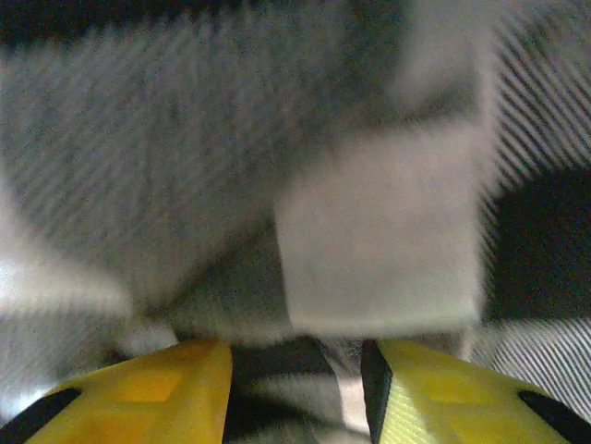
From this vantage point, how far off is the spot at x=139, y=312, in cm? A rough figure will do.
About 9 cm

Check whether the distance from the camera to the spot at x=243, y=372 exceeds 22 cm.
No

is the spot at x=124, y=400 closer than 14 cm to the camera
Yes

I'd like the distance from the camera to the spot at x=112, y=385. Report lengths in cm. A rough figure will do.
About 6 cm

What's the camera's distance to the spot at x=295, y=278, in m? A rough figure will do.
About 0.08 m

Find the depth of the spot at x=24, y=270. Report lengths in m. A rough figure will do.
About 0.08 m

